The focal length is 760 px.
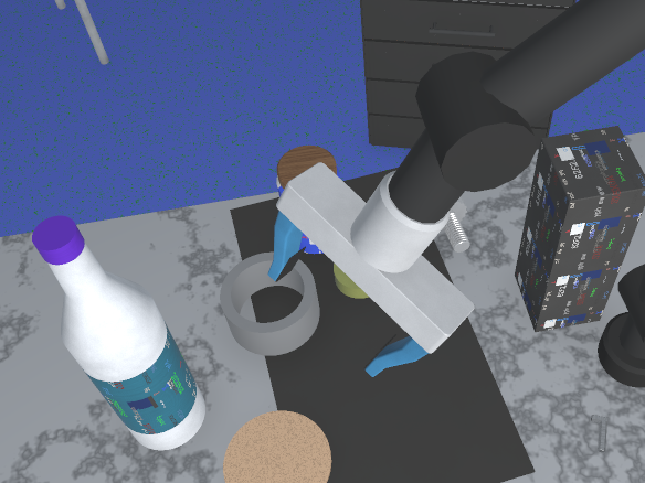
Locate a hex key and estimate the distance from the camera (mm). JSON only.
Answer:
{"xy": [601, 431], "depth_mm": 705}

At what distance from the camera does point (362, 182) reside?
3.029ft

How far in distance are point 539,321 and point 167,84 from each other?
6.370 feet

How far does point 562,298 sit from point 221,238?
15.47 inches

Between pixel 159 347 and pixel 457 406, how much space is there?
0.297m

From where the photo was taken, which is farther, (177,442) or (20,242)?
(20,242)

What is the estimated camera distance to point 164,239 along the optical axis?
90.1cm

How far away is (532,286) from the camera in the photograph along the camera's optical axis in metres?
0.759

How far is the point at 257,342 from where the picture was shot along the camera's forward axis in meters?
0.773

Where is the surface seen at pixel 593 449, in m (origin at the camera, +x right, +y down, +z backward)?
(0.255, 0.196, -0.703)

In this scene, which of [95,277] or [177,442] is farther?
[177,442]

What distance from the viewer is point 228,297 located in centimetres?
78.4

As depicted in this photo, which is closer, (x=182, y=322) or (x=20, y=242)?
(x=182, y=322)

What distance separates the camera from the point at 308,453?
2.370 ft

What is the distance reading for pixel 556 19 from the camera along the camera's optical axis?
39.7 centimetres

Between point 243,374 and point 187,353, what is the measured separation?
2.65 inches

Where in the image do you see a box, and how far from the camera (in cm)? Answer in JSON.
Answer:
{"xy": [578, 225], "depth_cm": 63.7}

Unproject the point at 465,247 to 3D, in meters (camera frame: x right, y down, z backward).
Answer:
(0.157, 0.007, -0.825)

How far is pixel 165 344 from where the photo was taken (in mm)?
642
